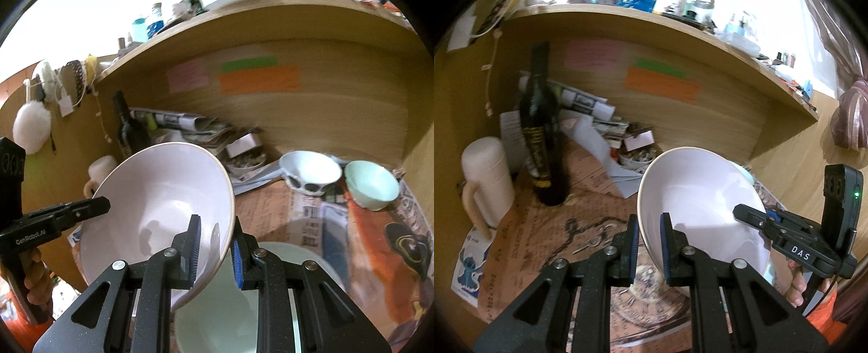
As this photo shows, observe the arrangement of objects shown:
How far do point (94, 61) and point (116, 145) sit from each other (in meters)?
0.252

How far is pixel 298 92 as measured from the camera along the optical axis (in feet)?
1.027

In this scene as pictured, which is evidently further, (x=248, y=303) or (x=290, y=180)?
(x=290, y=180)

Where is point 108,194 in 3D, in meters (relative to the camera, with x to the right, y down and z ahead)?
(-0.120, 0.017, 0.165)

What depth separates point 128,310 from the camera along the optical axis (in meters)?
0.051

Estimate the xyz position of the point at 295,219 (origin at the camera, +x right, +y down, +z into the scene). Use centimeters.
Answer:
(15.0, 7.1, 27.0)

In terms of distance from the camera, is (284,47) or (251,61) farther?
(251,61)

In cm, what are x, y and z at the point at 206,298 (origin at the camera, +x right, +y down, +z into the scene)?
(-0.8, 14.7, 17.1)

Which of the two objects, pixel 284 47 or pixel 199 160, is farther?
pixel 284 47

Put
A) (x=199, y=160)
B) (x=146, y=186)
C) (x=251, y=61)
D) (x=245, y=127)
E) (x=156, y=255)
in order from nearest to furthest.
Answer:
(x=156, y=255), (x=199, y=160), (x=146, y=186), (x=251, y=61), (x=245, y=127)

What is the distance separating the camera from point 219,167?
0.417 feet

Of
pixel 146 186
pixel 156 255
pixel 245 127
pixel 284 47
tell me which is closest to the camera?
pixel 156 255

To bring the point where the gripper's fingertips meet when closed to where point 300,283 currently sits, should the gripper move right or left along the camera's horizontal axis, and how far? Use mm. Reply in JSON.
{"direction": "right", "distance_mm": 41}

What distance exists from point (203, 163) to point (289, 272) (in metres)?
0.108

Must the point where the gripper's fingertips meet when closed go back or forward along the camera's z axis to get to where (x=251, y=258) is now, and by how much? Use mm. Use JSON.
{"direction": "back", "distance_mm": 51}

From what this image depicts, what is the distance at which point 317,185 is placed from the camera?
0.875ft

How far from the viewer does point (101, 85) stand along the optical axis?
1.052ft

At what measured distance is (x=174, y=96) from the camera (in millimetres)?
476

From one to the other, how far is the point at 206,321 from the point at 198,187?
0.532 ft

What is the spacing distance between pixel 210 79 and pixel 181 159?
34.7cm

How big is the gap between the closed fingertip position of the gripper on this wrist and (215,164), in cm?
4.9

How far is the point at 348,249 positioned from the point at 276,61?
0.404 m

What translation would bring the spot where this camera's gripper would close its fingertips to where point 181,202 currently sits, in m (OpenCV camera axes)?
(-0.034, -0.012, 0.043)

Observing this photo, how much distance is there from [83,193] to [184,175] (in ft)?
1.207

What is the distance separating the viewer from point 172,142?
160mm

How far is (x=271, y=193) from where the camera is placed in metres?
0.343

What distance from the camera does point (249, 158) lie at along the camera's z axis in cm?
39.2
